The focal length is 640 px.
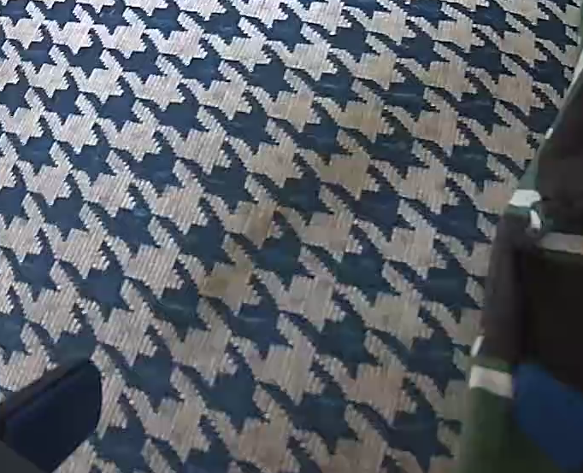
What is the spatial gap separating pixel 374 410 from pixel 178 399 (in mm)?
53

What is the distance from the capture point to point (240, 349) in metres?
0.174

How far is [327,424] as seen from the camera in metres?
0.162

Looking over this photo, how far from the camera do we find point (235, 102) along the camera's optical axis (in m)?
0.214

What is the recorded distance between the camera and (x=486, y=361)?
0.515 ft

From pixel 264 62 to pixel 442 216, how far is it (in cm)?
8.5

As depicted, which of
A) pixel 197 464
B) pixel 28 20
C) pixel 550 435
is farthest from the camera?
pixel 28 20

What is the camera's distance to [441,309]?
176mm

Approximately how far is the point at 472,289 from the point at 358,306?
0.109 ft

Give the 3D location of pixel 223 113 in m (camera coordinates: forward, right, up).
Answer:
(0.212, -0.023, 0.042)

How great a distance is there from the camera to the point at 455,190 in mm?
193

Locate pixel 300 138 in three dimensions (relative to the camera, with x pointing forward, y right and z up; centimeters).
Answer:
(20.6, 0.3, 3.2)

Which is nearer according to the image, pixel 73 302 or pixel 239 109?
pixel 73 302

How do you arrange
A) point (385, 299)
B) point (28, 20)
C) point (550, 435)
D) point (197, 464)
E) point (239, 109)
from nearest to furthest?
1. point (550, 435)
2. point (197, 464)
3. point (385, 299)
4. point (239, 109)
5. point (28, 20)

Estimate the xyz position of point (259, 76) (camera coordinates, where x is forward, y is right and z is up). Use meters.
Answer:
(0.219, -0.011, 0.056)

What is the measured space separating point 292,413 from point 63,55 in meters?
0.164

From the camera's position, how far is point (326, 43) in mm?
223

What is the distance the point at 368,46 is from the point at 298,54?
2.5cm

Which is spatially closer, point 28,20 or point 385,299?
point 385,299

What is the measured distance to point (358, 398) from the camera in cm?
16.5

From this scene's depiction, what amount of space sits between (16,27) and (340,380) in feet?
0.642

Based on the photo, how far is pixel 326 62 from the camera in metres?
0.219

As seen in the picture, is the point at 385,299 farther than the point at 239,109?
No
